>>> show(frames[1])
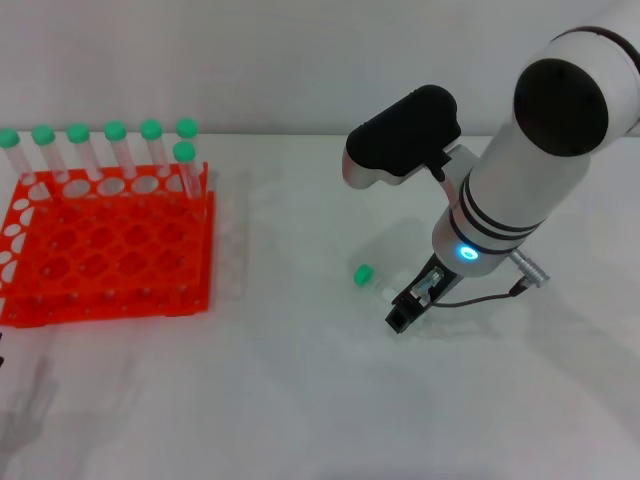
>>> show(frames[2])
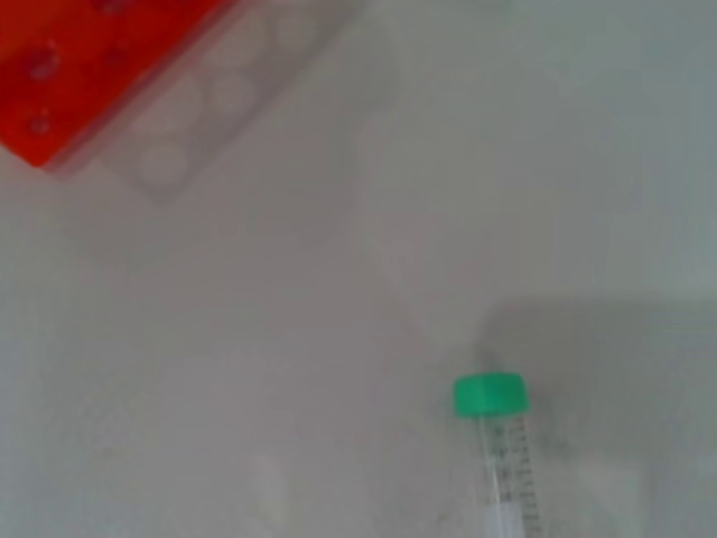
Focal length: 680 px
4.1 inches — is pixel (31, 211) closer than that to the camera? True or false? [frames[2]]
false
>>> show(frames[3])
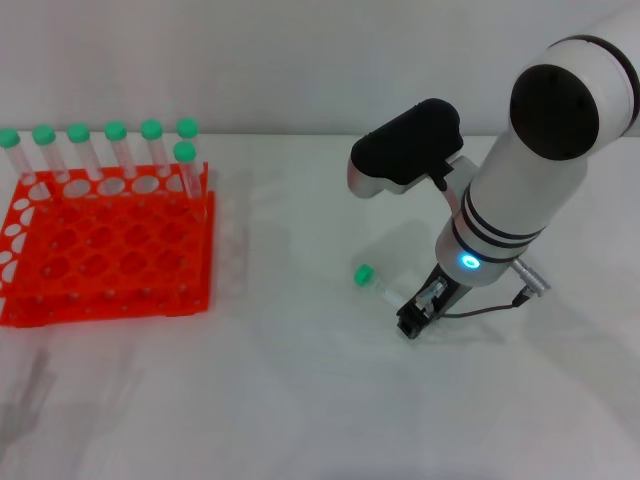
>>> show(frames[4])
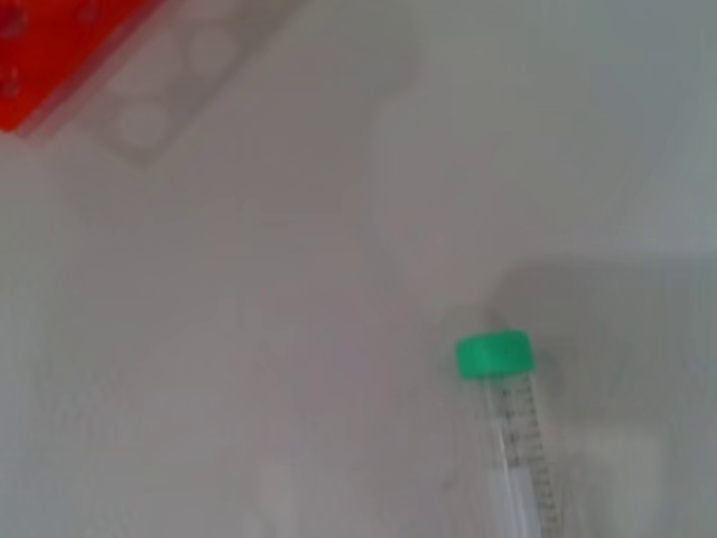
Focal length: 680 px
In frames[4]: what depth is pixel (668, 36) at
10.6 inches
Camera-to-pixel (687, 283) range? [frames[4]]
9.6 inches
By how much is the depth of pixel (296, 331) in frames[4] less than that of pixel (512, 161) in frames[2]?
1.6 inches
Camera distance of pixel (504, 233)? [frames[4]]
9.7 inches
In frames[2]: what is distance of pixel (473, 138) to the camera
11.0 inches
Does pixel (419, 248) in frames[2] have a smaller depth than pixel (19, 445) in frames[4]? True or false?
false
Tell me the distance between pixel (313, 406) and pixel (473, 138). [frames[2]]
5.0 inches
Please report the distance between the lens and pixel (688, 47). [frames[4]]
10.6 inches
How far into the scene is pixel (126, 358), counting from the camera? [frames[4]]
9.1 inches
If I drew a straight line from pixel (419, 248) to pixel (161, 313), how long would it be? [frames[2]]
3.9 inches
